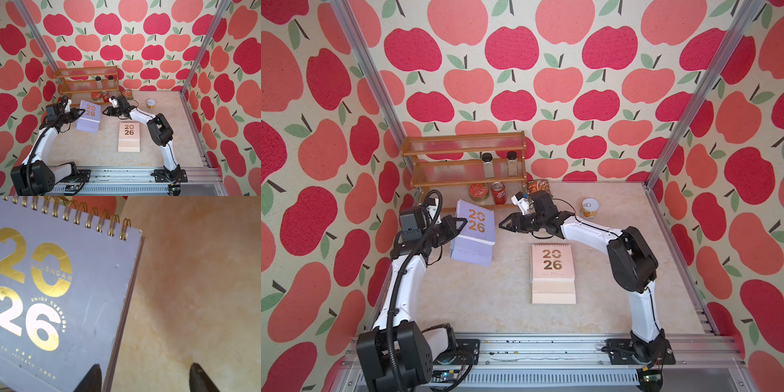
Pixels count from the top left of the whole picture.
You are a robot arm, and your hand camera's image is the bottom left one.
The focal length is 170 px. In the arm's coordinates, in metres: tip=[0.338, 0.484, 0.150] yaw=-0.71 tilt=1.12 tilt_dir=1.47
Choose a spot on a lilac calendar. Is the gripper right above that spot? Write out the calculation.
Lilac calendar: at (56, 292)
Spot straight below the gripper: (244, 363)
Offset right in the picture ~ -0.073 m
Offset up in the picture ~ 0.054 m
Picture right, in the arm's axes = (cos(yaw), sin(yaw)) = (cos(-0.71), sin(-0.71)) = (0.758, -0.652)
Picture up, in the arm's axes = (-sin(yaw), cos(yaw)) = (0.652, 0.758)
Move = offset right * picture right + offset up * picture up = -0.073 * (0.758, -0.652) + 0.054 * (0.652, 0.758) = (-0.020, 0.089) m
Goal = tip + move = (0.338, 0.484) + (-0.020, 0.089) = (0.318, 0.573) m
Distance to move = sqrt((-0.020)**2 + 0.089**2) = 0.091 m
Lined up (within 0.02 m)? 0.091 >= 0.02, so no
